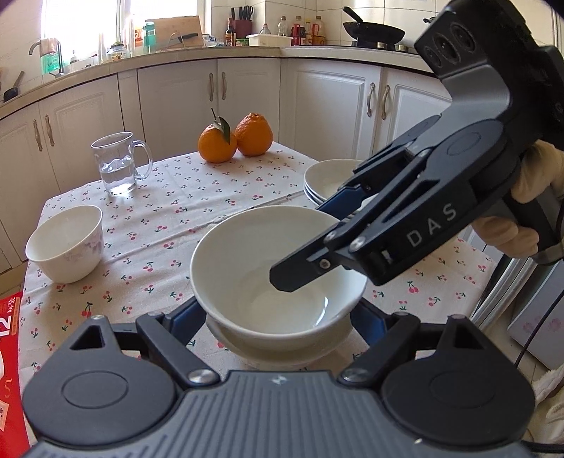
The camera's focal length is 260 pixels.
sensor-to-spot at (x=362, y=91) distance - 35.5 inches.
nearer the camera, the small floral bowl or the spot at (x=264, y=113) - The small floral bowl.
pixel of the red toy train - No red toy train in this image.
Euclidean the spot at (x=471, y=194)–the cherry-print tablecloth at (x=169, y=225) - 13.1 inches.
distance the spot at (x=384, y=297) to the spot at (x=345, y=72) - 40.3 inches.
